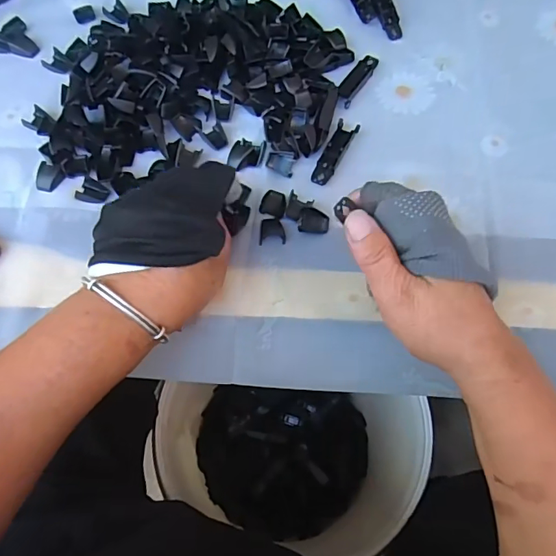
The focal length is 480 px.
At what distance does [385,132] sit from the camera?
40.5 centimetres

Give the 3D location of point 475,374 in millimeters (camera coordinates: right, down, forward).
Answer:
(106, 52, 256)

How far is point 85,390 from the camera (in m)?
0.27

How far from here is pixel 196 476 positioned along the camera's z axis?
63.8 cm

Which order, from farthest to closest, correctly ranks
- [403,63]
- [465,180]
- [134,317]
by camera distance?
[403,63] → [465,180] → [134,317]

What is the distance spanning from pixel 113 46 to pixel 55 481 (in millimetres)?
359

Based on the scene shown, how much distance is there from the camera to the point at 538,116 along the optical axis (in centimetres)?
40.4

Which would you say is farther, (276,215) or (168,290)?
(276,215)

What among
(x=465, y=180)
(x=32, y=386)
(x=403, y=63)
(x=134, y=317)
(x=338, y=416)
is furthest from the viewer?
(x=338, y=416)

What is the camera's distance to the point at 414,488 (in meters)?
0.48

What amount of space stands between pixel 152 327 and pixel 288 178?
17.0 centimetres

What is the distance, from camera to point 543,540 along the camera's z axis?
0.832 ft

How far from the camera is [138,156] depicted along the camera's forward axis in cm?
40.1

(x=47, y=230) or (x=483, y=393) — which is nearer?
(x=483, y=393)

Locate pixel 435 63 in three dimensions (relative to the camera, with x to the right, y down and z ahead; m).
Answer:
(0.143, -0.195, 0.435)

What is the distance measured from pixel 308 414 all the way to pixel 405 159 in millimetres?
458

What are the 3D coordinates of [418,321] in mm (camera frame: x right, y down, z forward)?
(76, 23, 256)

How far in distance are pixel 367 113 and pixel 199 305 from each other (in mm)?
230

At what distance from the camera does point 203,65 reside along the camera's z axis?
1.388 feet

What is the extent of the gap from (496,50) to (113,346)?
417 millimetres

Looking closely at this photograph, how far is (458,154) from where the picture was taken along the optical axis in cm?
39.3

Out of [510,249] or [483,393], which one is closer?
[483,393]

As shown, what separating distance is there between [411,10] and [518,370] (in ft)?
1.23
